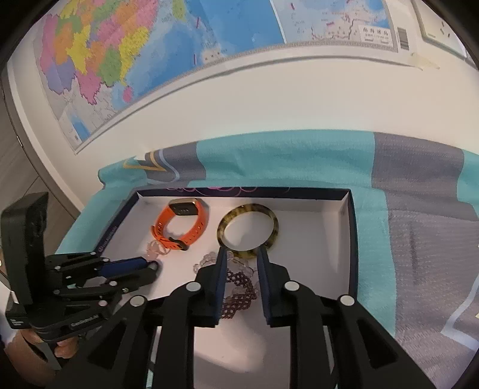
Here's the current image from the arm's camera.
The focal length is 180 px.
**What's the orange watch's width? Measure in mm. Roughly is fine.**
~66 mm

